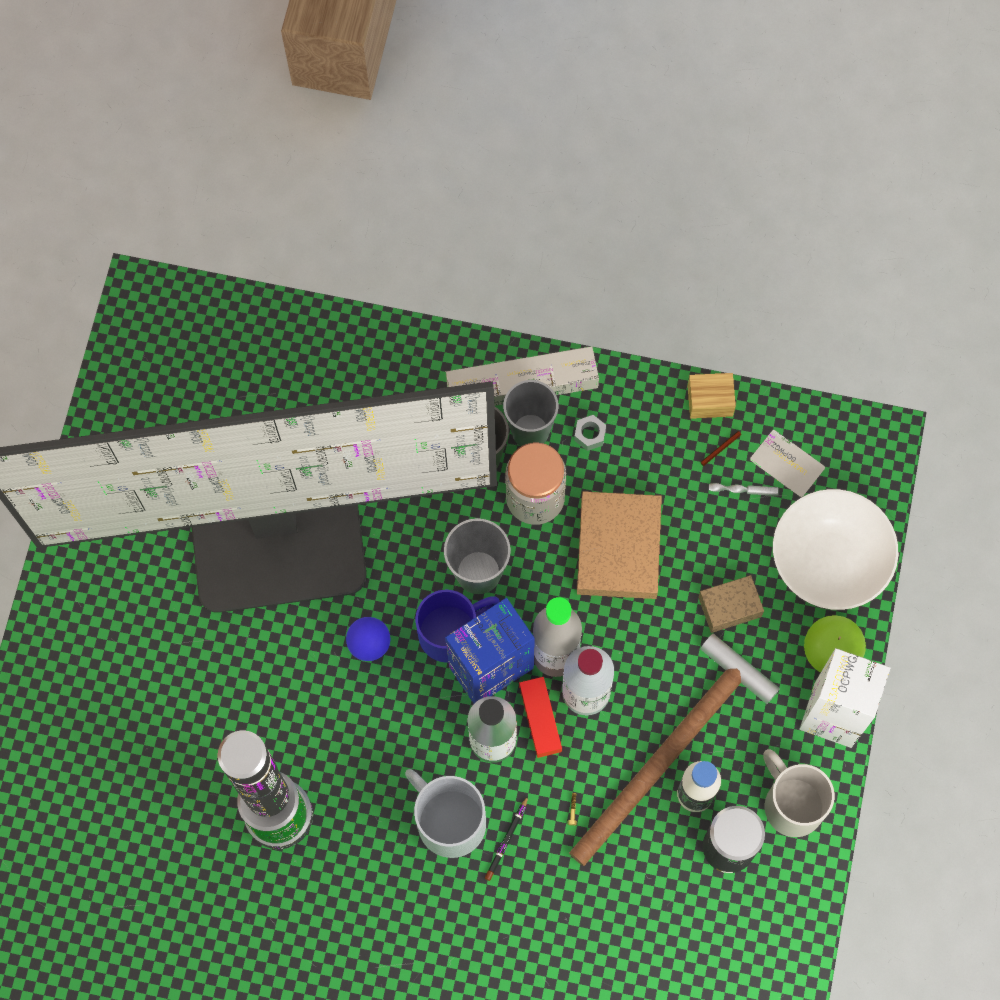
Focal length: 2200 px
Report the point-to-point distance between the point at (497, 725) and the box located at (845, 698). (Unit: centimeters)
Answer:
42 cm
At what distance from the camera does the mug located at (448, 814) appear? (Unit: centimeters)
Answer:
277 cm
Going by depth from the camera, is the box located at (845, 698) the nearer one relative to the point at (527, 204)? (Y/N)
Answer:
Y
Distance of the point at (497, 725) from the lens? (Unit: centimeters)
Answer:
265 cm
